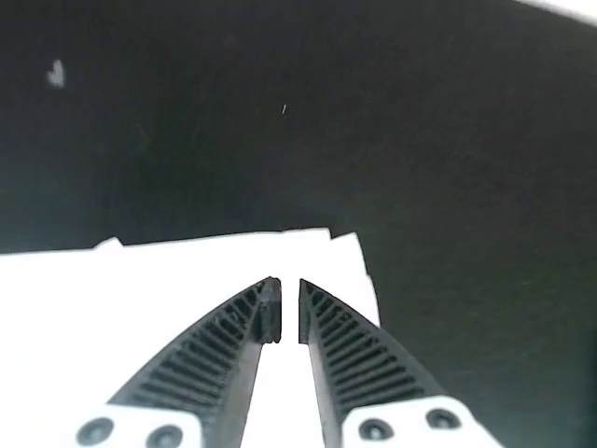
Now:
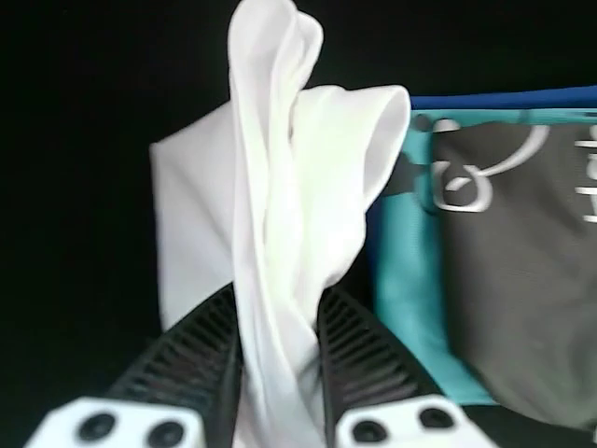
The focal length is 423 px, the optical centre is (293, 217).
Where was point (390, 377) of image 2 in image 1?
on the gripper
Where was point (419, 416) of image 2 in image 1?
on the gripper
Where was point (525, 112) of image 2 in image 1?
out of view
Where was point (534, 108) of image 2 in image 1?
out of view
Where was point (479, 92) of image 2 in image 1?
out of view
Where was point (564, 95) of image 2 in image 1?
out of view
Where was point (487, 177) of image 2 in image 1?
out of view
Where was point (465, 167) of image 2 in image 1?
out of view
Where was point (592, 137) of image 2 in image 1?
out of view
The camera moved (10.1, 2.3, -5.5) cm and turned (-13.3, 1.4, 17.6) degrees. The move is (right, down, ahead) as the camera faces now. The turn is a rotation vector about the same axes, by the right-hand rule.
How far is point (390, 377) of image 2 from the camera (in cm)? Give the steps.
Match in image 1: it moves with the camera, so can't triangulate
Estimated depth ≈ 8.9 cm
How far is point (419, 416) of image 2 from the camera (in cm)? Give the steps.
Match in image 1: it moves with the camera, so can't triangulate
Estimated depth ≈ 7.7 cm
